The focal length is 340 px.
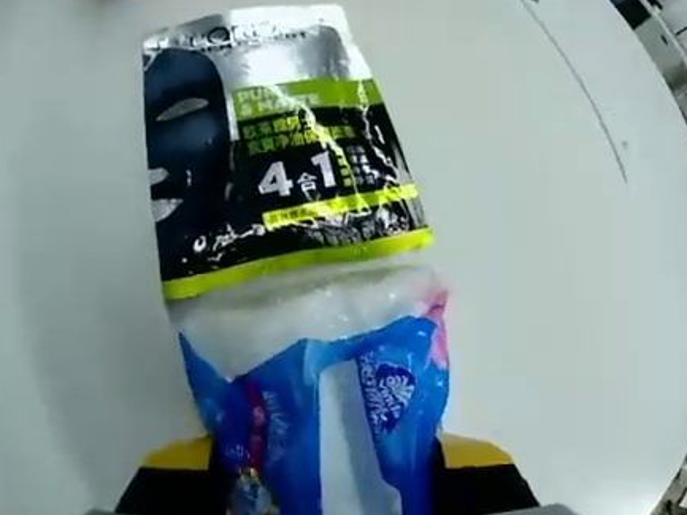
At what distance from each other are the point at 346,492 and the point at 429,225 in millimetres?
122

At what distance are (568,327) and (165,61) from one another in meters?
0.28

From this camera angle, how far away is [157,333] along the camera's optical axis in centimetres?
12.2

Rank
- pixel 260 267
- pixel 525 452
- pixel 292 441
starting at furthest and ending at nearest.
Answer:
pixel 525 452 → pixel 260 267 → pixel 292 441

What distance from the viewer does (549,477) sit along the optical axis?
0.16 meters

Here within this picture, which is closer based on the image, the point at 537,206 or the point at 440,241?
the point at 440,241

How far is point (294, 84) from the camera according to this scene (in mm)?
151

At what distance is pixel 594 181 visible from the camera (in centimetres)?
20.6

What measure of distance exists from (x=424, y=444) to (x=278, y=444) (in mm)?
43

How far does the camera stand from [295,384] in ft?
0.28

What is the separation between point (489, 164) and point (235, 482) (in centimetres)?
19.5

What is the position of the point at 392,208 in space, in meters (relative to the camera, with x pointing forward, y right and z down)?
(0.153, 0.023, -0.023)

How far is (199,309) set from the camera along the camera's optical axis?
12.7cm

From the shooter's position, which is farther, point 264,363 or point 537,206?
point 537,206

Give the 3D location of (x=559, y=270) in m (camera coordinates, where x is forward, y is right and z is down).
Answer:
(0.178, 0.135, 0.004)

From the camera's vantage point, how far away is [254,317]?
0.10 meters

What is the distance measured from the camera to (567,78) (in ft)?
0.75

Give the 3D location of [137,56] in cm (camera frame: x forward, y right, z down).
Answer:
(13.9, -11.4, -12.1)

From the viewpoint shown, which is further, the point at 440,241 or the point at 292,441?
the point at 440,241

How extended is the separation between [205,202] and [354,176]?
0.220 feet

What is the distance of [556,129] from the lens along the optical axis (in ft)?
0.67

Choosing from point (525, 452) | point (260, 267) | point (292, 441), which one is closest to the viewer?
point (292, 441)

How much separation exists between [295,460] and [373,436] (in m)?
0.02
